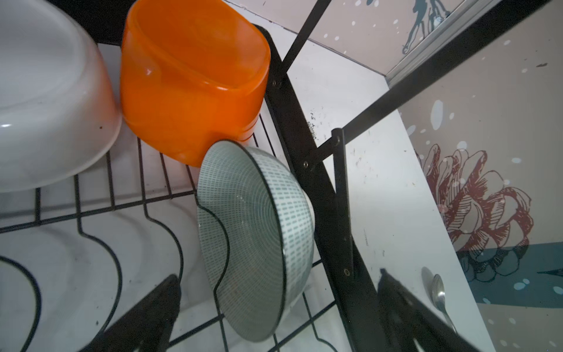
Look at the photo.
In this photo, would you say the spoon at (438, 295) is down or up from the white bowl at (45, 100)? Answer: down
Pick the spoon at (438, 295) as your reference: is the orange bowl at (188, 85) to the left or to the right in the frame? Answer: left
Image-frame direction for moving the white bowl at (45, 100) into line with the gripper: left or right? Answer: right
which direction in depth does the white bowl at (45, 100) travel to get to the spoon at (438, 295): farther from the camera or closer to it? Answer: farther
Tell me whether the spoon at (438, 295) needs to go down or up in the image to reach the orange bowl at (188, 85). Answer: up
